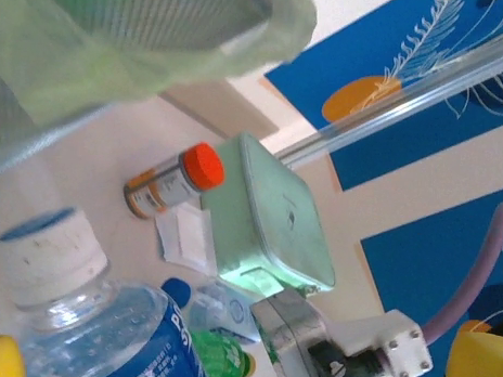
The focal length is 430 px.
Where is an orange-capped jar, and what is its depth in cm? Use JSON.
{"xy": [172, 181], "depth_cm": 46.3}
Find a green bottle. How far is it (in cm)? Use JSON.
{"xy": [221, 355], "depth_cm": 42.6}
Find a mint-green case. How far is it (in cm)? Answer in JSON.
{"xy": [275, 215], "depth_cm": 63.3}
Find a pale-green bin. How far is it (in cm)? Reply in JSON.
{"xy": [97, 37], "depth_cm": 16.0}
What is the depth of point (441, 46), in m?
0.755
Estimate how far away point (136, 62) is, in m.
0.181
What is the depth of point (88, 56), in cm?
16.6
